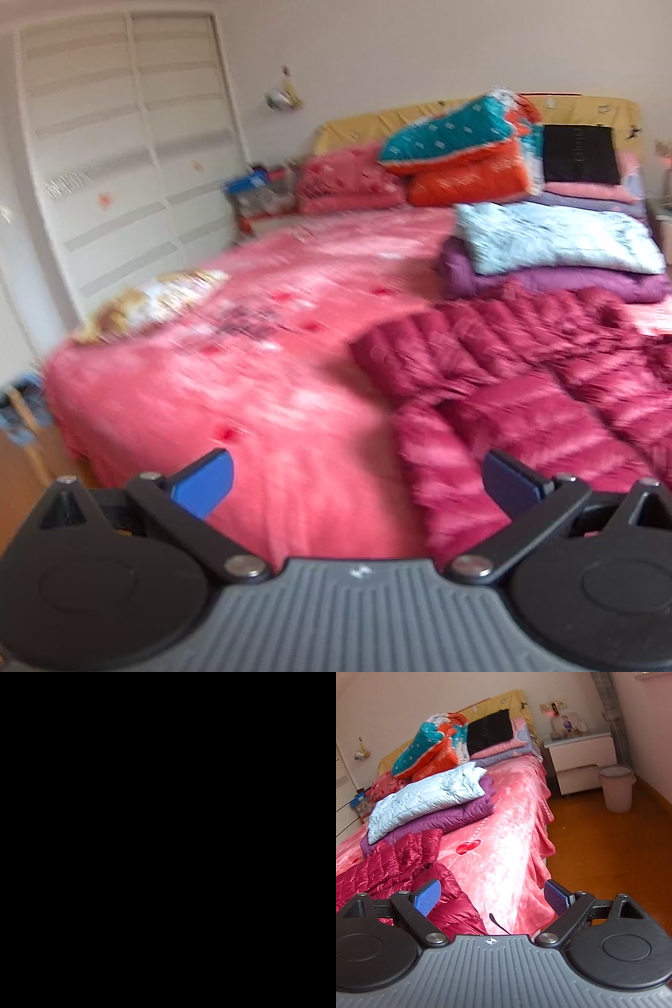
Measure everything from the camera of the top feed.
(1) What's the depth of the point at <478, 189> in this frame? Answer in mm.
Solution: 1393
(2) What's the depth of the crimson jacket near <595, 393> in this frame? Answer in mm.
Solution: 386
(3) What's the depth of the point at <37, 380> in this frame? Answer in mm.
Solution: 1072
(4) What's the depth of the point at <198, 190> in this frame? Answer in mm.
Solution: 2480
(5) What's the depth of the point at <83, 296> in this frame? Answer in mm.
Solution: 1929
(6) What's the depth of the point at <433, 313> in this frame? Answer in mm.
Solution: 535
